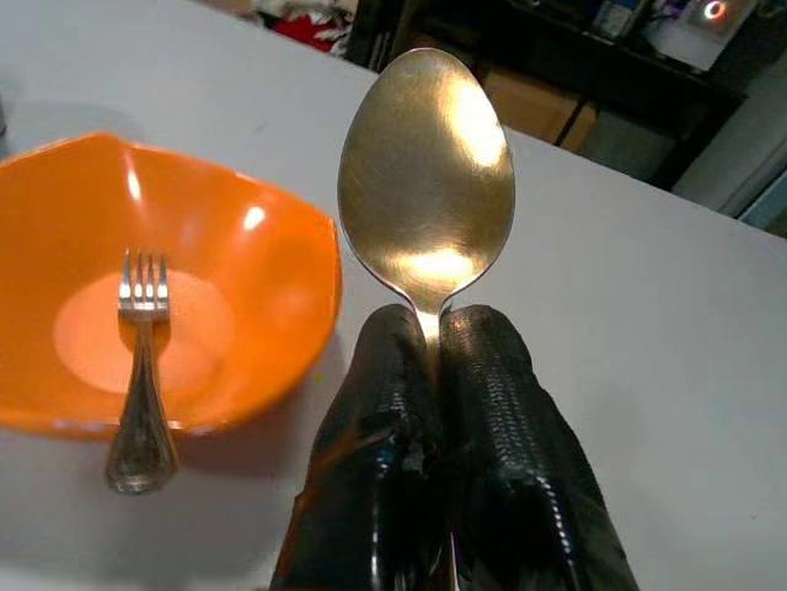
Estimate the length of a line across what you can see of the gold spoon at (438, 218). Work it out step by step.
Real size ~ 4.3 cm
Edge pixels: (339, 170), (501, 248)
Size in the image = sqrt((501 - 339)**2 + (248 - 170)**2) = 180 px
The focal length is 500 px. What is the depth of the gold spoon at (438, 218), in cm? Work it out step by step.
Distance from the camera = focal length * real size / size in the image = 500 * 4.3 / 180 = 11.9 cm
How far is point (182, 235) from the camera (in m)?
0.300
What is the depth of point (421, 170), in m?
0.118
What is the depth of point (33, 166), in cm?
26.1
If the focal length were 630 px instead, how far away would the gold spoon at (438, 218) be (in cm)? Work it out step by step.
Distance from the camera = focal length * real size / size in the image = 630 * 4.3 / 180 = 15.1 cm
